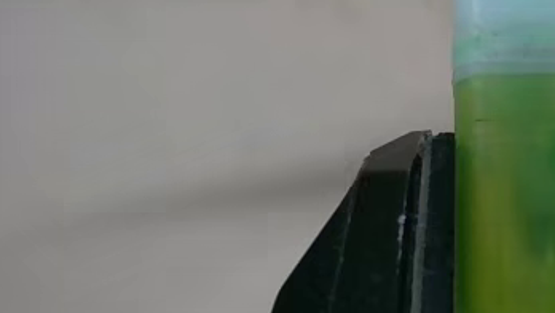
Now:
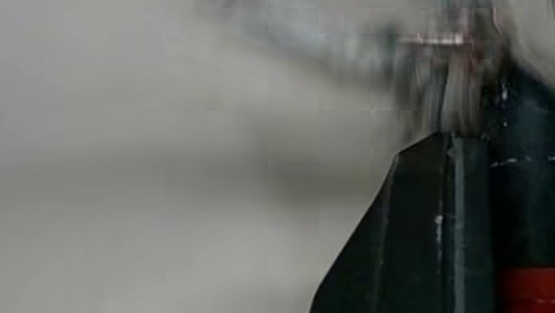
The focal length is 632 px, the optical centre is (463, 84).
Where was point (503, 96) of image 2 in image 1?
moved
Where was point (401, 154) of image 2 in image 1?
on the gripper
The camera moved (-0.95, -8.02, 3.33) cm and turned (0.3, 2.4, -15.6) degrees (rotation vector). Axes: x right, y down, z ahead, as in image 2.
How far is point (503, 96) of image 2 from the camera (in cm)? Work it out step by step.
Match in image 1: it moved, so can't triangulate
Estimated depth ~ 8.4 cm
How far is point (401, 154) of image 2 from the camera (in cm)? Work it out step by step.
Match in image 1: it moves with the camera, so can't triangulate
Estimated depth ~ 8.1 cm
